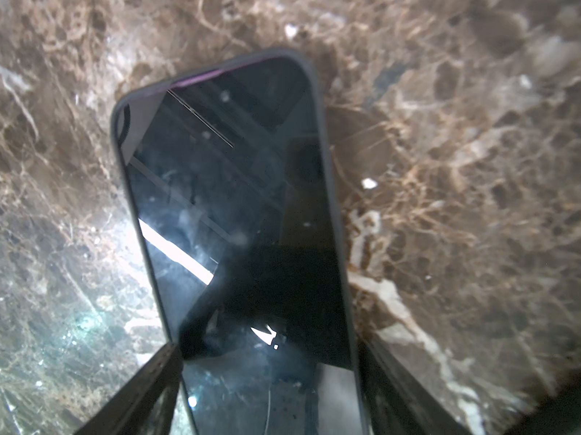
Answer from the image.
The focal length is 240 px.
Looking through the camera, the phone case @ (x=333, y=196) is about 9 cm away.
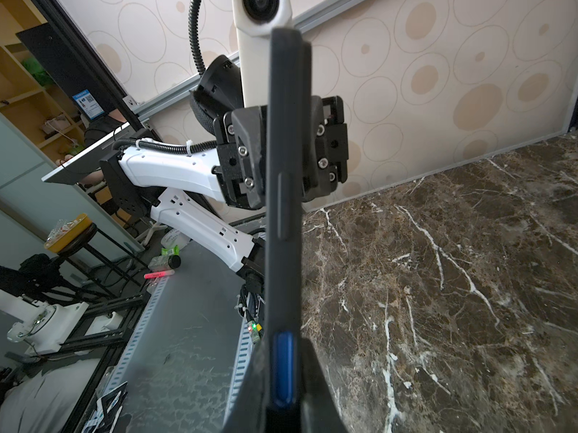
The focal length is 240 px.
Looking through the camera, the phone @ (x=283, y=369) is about 7 cm away.
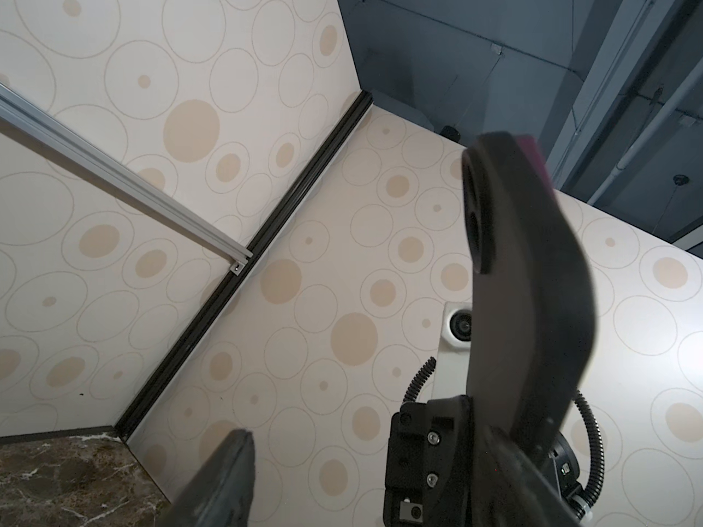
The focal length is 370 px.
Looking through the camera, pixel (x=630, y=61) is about 207 cm away.
